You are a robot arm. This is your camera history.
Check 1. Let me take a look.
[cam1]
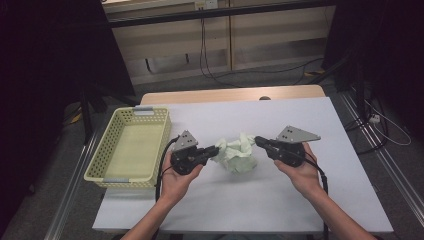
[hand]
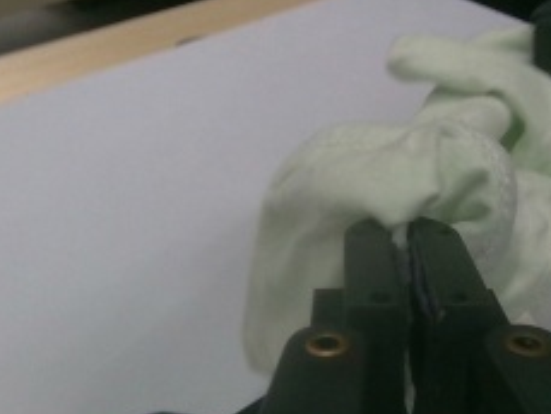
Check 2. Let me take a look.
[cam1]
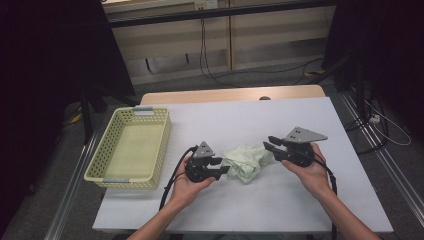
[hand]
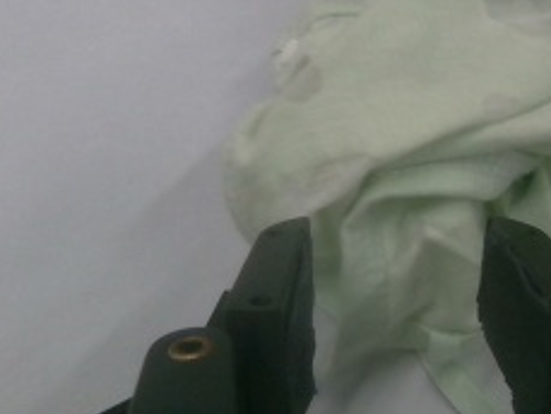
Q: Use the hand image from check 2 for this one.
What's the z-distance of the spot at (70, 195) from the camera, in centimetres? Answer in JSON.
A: {"result_cm": 16.4}
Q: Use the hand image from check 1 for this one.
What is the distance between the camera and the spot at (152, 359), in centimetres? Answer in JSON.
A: {"result_cm": 21.8}
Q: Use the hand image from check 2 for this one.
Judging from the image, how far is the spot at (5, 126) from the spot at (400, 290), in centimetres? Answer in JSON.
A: {"result_cm": 14.3}
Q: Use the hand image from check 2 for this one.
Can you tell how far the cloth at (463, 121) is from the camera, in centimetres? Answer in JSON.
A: {"result_cm": 9.2}
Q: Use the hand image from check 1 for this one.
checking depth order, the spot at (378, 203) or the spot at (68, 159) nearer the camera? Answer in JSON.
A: {"result": "spot at (378, 203)"}
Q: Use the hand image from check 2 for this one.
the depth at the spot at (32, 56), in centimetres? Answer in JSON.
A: {"result_cm": 20.1}
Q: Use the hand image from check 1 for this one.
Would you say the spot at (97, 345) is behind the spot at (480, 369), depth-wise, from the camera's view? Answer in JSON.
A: {"result": true}
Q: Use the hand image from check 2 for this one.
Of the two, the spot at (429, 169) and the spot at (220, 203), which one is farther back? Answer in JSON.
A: {"result": "spot at (220, 203)"}
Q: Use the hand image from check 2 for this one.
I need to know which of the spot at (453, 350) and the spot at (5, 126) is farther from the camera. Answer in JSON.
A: {"result": "spot at (5, 126)"}
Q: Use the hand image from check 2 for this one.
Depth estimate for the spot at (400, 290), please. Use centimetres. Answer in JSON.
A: {"result_cm": 9.7}
